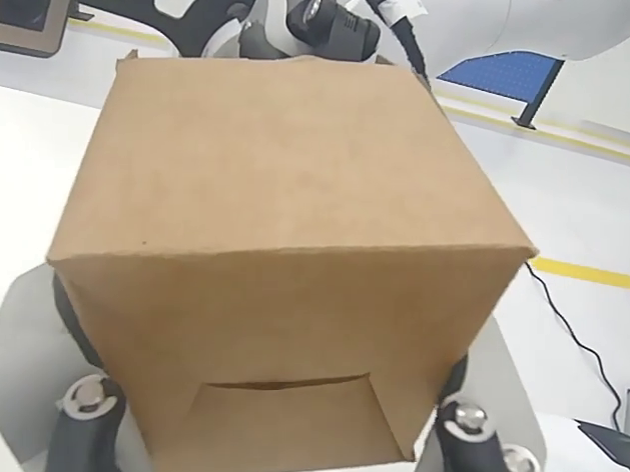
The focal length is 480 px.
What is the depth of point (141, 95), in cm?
10.8
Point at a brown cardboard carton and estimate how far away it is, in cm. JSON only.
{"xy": [280, 198], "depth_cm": 8.6}
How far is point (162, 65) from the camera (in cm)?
11.9
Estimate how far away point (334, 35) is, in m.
0.143
